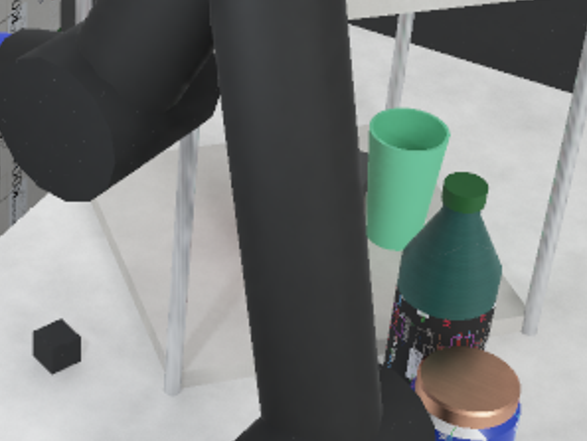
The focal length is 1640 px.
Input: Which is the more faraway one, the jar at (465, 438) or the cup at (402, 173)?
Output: cup
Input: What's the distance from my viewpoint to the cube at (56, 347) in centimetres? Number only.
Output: 124.5
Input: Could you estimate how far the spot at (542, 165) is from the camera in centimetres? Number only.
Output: 155.4
